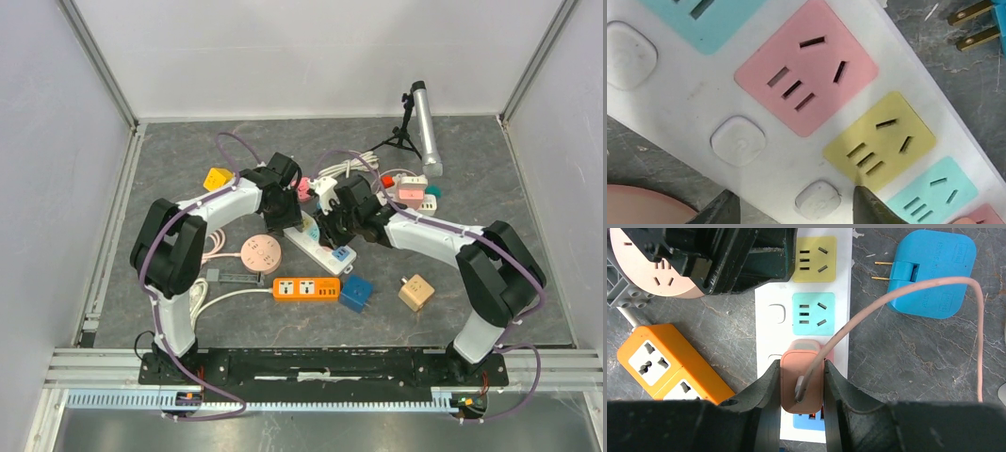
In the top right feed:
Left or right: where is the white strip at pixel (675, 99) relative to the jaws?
left
